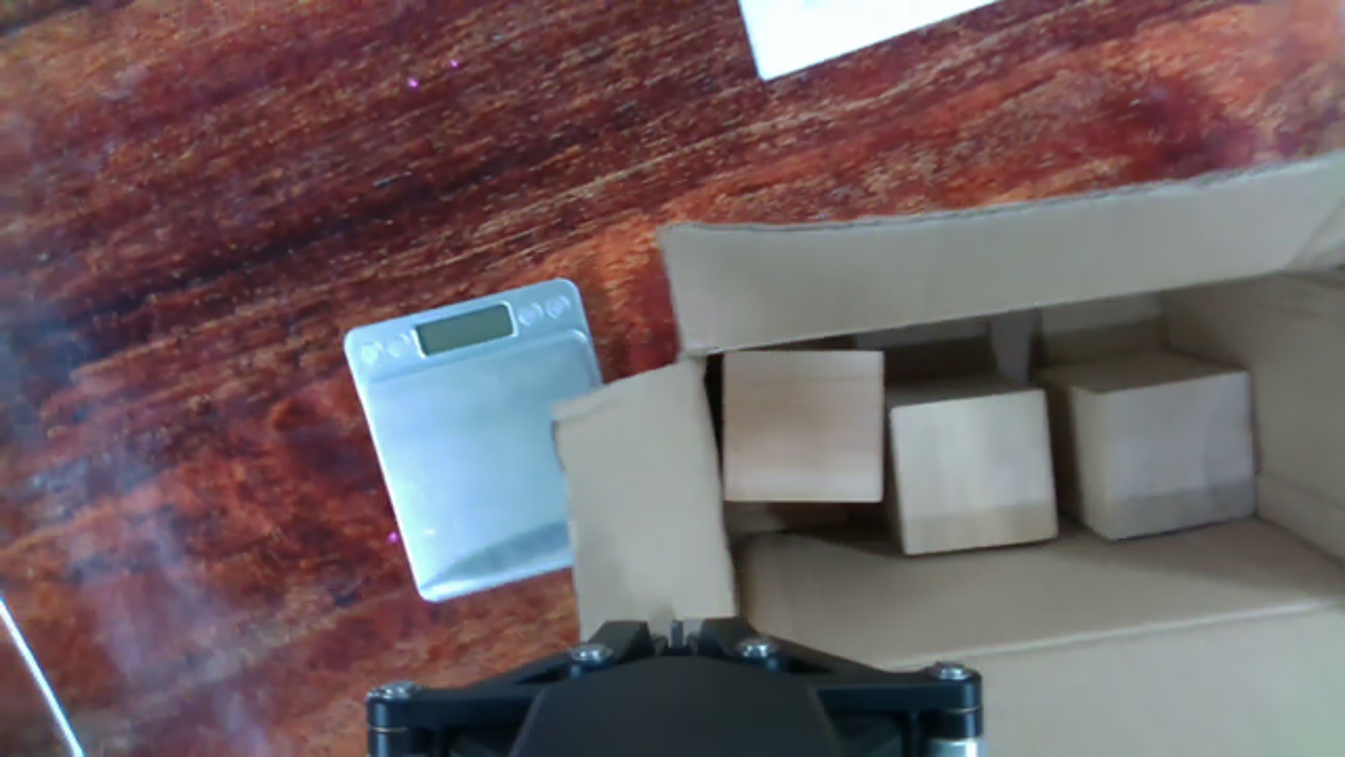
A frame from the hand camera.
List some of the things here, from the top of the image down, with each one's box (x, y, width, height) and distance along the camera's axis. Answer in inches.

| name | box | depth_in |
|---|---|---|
| cardboard box | [557, 154, 788, 603] | 11.5 |
| silver digital scale | [345, 280, 256, 321] | 16.5 |
| wooden block | [723, 351, 160, 152] | 14.3 |
| wooden block | [1038, 353, 217, 185] | 14.3 |
| wooden block | [887, 376, 170, 179] | 14.6 |

